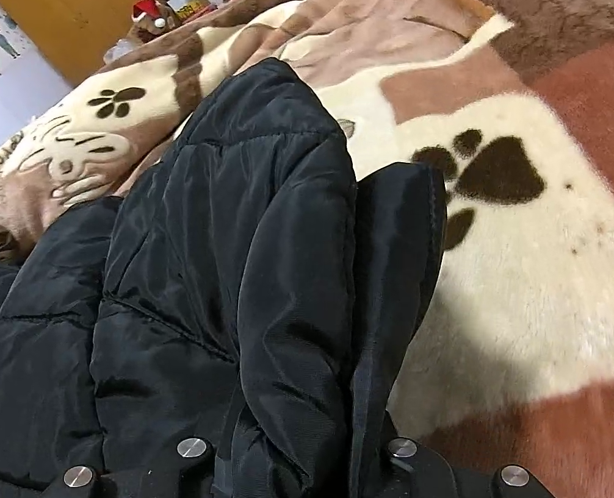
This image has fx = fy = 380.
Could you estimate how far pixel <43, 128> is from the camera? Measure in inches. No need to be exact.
About 26 in
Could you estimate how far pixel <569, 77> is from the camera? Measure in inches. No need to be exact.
About 10 in
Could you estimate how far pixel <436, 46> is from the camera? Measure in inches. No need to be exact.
About 17 in
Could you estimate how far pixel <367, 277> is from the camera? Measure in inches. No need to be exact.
About 4 in
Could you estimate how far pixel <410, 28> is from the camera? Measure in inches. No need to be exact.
About 19 in
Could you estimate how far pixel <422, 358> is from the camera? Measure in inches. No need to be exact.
About 9 in
